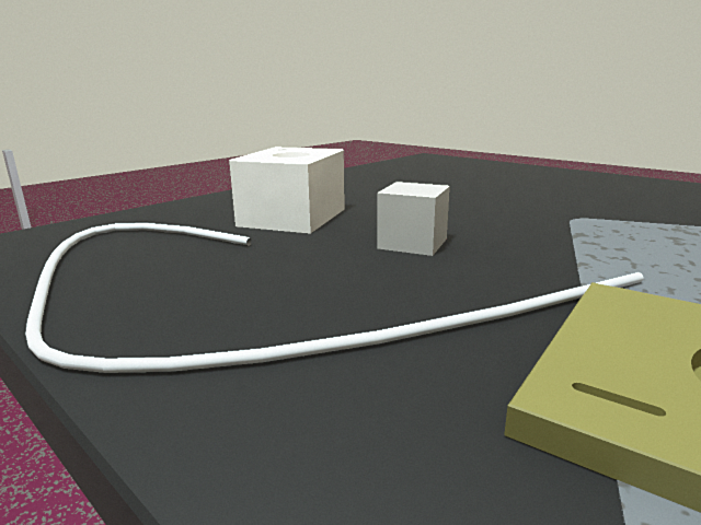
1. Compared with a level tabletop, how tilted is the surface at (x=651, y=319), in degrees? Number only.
0
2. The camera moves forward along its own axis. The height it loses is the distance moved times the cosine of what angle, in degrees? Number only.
70
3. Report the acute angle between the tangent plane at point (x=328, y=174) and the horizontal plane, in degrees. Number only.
90
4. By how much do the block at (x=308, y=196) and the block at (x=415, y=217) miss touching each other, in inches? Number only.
2.0
